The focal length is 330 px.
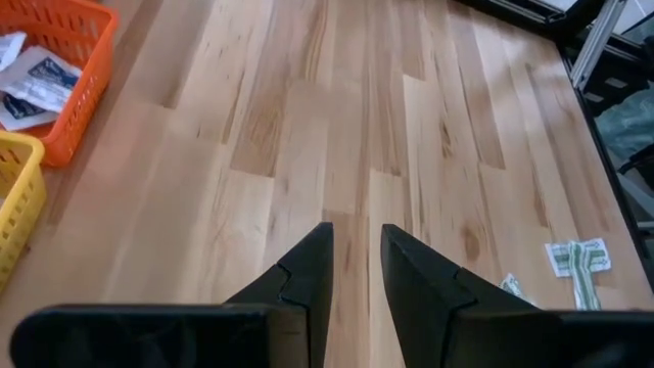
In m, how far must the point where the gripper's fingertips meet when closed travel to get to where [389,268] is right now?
0.02

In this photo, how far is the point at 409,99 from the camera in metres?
0.38

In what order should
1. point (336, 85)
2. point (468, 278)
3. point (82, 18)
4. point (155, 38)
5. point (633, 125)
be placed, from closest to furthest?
point (468, 278) < point (82, 18) < point (155, 38) < point (336, 85) < point (633, 125)

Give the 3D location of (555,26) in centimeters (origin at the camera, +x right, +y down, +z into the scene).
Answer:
(38.5, -27.5, 55.8)

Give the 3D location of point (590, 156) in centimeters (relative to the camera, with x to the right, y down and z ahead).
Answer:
(36.6, -4.3, 45.9)

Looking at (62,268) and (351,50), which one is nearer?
(62,268)

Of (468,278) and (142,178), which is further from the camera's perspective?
(142,178)

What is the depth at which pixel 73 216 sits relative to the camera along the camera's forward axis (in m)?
0.22

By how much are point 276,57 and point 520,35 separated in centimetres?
44.6

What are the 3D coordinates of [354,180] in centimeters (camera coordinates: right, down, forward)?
(2.3, -0.6, 30.7)

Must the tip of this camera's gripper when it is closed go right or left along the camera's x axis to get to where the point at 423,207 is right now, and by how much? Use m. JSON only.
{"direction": "right", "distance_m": 0.082}

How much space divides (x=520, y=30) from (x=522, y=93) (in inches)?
6.47

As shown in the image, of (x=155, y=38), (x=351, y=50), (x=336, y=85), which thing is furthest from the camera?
(x=351, y=50)

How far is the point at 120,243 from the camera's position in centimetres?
22.1

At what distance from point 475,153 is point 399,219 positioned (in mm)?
146

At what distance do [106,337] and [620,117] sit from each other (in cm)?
222.9

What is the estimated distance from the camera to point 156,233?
23.1 cm

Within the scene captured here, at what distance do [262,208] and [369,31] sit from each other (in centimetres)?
28.0

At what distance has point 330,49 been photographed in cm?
37.6

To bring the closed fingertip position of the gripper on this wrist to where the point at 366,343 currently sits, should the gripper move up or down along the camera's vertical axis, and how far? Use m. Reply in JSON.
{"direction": "down", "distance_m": 0.098}

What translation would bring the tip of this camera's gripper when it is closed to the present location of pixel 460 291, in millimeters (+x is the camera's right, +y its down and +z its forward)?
(15, 1, -46)

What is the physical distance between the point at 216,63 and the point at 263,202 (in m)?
0.15

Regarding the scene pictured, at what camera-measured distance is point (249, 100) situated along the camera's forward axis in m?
0.31

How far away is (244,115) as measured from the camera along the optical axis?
0.978 ft

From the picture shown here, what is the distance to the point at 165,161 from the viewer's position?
256 mm

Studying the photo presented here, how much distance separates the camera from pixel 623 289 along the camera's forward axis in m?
0.36

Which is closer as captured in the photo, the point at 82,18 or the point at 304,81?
the point at 82,18
